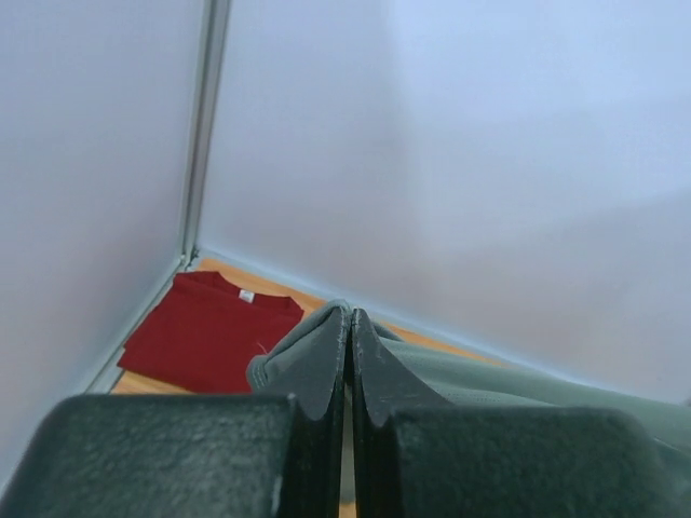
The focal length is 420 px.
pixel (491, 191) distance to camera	72.2 cm
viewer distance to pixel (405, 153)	70.3 cm
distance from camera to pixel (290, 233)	84.0 cm
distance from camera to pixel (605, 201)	70.2 cm
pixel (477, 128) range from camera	66.2 cm
